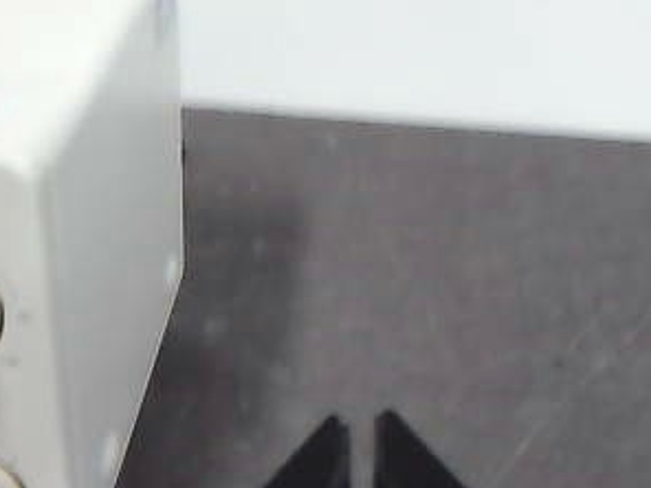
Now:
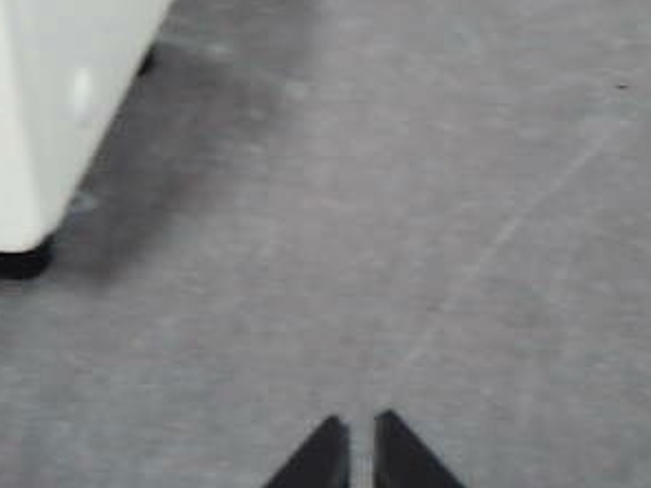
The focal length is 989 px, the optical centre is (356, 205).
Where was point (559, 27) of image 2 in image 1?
[505, 294]
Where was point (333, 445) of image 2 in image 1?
on the gripper
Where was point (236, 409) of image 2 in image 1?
out of view
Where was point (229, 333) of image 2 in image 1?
out of view
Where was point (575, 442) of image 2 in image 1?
out of view
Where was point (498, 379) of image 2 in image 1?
out of view
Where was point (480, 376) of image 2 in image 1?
out of view
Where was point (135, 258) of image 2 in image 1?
out of view
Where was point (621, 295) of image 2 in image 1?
out of view
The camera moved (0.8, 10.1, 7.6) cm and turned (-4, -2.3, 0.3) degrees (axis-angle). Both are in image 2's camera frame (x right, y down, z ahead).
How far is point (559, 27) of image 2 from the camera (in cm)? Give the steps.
Same point in image 1: (505, 294)
Lens distortion: small
Corrected for the turn = (505, 294) rotated by (4, 2.3, -0.3) degrees = (546, 224)
Shift in y = 224 - 27 = 197 px
Pixels from centre = 224 - 205 = 19 px
Depth = (focal length * move down - pixels from centre * move ahead) / shift = (989 * 10.1 - 19 * 7.6) / 197 = (9988.9 - 144.4) / 197 = 9844.5 / 197 = 50.0 cm
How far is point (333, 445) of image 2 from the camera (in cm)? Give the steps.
Same point in image 1: it moves with the camera, so can't triangulate
Estimated depth ~ 11.0 cm
